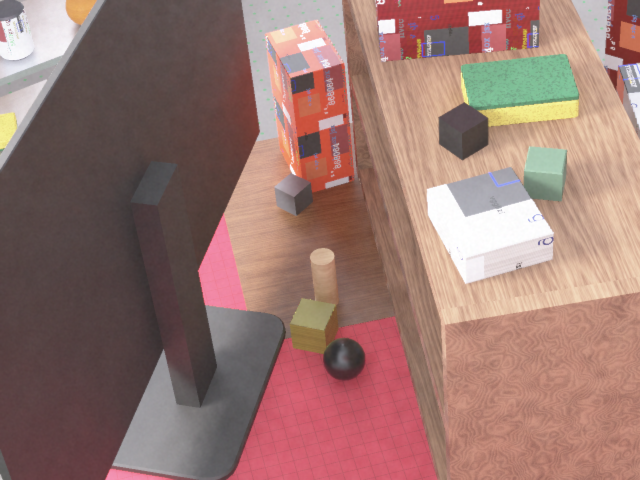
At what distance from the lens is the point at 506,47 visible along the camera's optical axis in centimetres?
138.1

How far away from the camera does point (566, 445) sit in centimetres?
126.5

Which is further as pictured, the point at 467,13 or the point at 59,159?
the point at 467,13

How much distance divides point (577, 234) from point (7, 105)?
239.8 cm

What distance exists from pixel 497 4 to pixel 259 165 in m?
0.467

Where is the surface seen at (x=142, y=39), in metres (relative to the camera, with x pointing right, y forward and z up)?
(-0.152, 1.266, 0.171)

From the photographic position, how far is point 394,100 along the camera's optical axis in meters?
1.344

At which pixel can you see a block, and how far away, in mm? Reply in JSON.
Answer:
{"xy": [314, 325], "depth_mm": 1488}

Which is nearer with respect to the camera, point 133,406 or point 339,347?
point 133,406

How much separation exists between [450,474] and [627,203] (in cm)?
27.5

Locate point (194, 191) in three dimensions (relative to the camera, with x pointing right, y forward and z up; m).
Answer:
(-0.122, 1.445, 0.047)

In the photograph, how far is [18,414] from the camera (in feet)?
3.650

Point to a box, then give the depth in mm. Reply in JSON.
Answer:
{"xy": [490, 225], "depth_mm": 1171}

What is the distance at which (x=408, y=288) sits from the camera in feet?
4.471

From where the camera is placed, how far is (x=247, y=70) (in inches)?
61.63

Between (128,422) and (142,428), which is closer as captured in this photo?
(128,422)

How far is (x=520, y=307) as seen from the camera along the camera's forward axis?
45.09 inches

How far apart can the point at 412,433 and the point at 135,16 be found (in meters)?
0.482

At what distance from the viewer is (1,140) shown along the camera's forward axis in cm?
325.7
